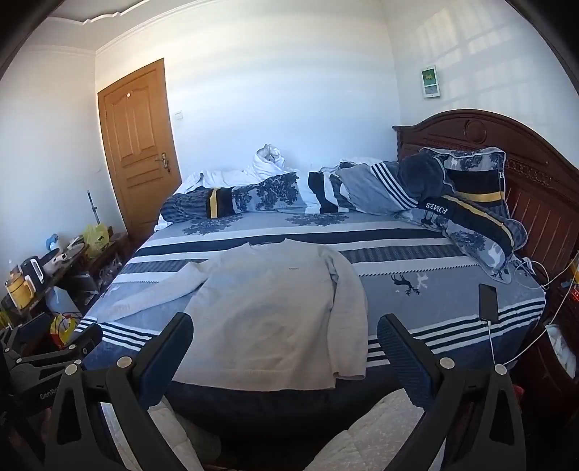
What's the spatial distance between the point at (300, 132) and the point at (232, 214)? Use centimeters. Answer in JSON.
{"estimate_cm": 122.0}
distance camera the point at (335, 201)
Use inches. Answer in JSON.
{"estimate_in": 46.3}
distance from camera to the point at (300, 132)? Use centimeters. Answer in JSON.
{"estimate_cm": 194.1}
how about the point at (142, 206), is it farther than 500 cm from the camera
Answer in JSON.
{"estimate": false}
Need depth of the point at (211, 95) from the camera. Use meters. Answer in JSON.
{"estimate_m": 1.696}
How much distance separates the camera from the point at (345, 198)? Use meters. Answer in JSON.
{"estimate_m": 1.138}
